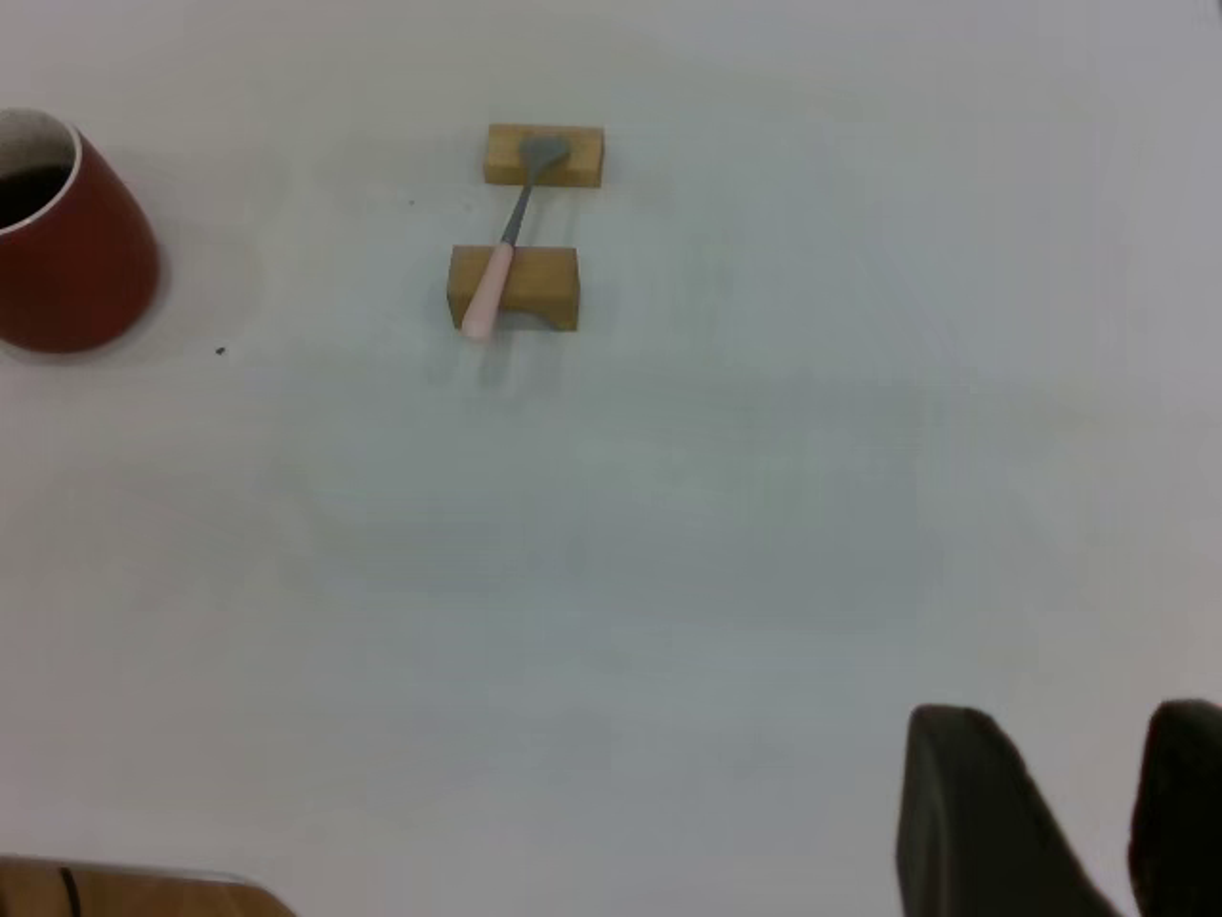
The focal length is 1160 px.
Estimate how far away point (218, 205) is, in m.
0.615
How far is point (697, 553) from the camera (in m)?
0.519
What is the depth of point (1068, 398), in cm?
55.6
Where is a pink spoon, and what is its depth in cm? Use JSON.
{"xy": [493, 287], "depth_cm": 55.5}
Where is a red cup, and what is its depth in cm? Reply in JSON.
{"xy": [67, 251], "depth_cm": 52.3}
